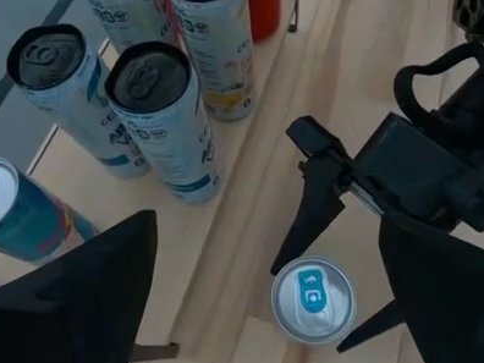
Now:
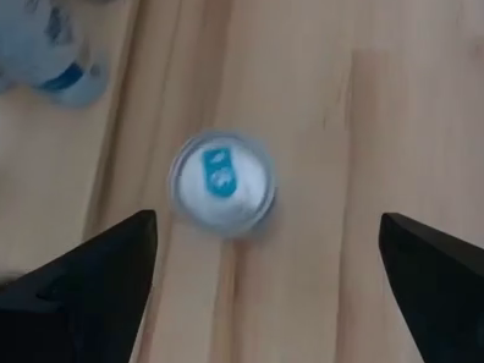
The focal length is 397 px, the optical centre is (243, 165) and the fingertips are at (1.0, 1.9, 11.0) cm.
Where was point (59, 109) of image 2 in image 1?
[176, 201]
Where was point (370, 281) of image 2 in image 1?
out of view
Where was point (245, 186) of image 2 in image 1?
[332, 308]
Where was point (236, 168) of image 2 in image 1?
[327, 292]
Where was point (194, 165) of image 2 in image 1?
[292, 279]
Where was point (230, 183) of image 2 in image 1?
[320, 302]
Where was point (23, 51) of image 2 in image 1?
[185, 166]
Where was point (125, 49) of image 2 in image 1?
[235, 161]
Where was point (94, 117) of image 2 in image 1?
[204, 214]
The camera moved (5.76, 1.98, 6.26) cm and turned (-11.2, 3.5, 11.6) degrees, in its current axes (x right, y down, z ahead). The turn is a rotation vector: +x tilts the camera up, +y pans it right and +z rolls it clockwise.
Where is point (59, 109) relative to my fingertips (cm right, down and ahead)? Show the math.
In image 1: (176, 201)
Lens distortion: small
Corrected for the turn = (176, 201) rotated by (11.2, -3.5, -11.6) degrees = (152, 139)
Disparity in x = 152 − 59 = 93 px
Pixels from centre = 152 − 243 = -91 px
Depth = (focal length × move right − pixels from centre × move ahead) ÷ disparity = (397 × 5.76 − (-91) × 6.26) ÷ 93 = (2286.72 − (-569.66)) ÷ 93 = 2856.38 ÷ 93 = 30.7 cm
Right of the camera = (x − centre x) × depth ÷ focal length = (59 − 243) × 30.7 ÷ 397 = -14.2 cm
Down from the camera = (y − centre y) × depth ÷ focal length = (109 − 165) × 30.7 ÷ 397 = -4.3 cm
From the fingertips = (right, down, depth) − fingertips = (-14.2, -4.3, 30.7) − (1.0, 1.9, 11.0) = (-15.2, -6.2, 19.7) cm
Between the fingers? no
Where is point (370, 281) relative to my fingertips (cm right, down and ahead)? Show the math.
In image 1: out of view, so can't triangulate
Estimated depth ≈ 29.6 cm
Right of the camera = (x − centre x) × depth ÷ focal length = (370 − 243) × 29.6 ÷ 397 = 9.5 cm
Down from the camera = (y − centre y) × depth ÷ focal length = (281 − 165) × 29.6 ÷ 397 = 8.6 cm
From the fingertips = (right, down, depth) − fingertips = (9.5, 8.6, 29.6) − (1.0, 1.9, 11.0) = (8.5, 6.7, 18.6) cm
Between the fingers? no
